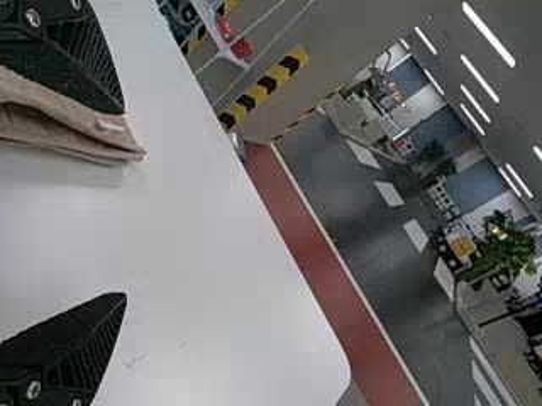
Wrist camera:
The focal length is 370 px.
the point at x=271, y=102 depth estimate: 2.61 meters
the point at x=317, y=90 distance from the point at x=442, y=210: 9.24 meters
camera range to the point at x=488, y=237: 8.88 meters
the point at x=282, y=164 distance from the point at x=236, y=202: 2.85 meters
